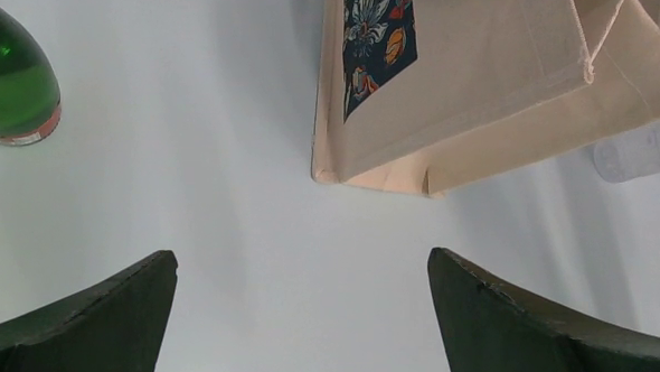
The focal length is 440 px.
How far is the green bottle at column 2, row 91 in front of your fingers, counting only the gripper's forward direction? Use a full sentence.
The forward distance from the fingertips along the gripper's axis to the green bottle at column 2, row 91 is 12.9 centimetres.
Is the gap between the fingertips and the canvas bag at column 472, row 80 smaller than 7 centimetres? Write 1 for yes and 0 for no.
0
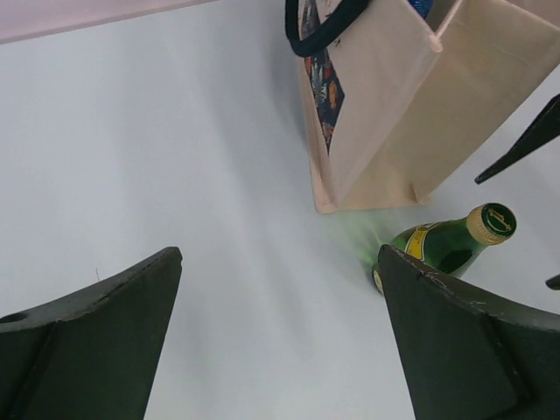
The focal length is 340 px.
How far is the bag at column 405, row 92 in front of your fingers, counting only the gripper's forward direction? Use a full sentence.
The forward distance from the fingertips along the gripper's axis to the bag at column 405, row 92 is 12.6 centimetres.
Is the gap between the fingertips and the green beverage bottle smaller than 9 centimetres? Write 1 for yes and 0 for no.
0
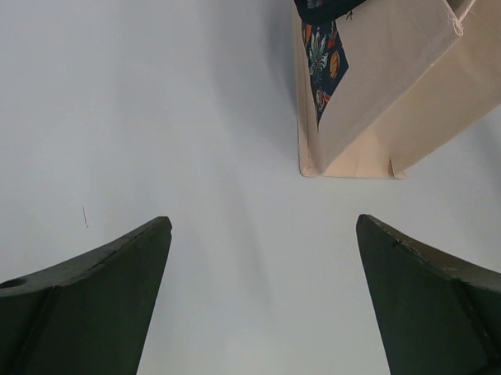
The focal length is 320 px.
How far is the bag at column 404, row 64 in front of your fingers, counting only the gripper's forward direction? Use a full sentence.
The forward distance from the fingertips along the gripper's axis to the bag is 13.8 centimetres.
